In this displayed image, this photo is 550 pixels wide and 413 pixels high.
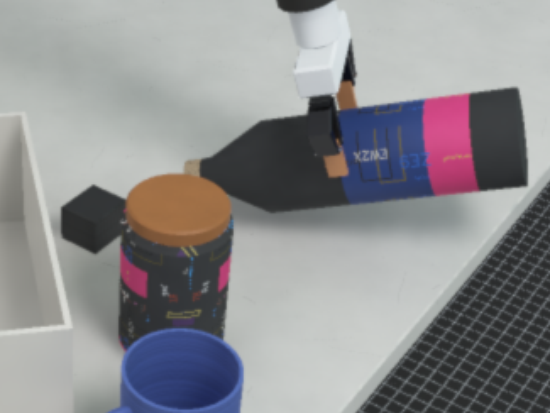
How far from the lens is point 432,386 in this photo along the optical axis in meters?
2.265

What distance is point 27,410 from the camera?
0.919m

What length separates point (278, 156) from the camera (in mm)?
1136

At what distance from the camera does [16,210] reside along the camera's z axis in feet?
3.835

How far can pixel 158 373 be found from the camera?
0.923 m
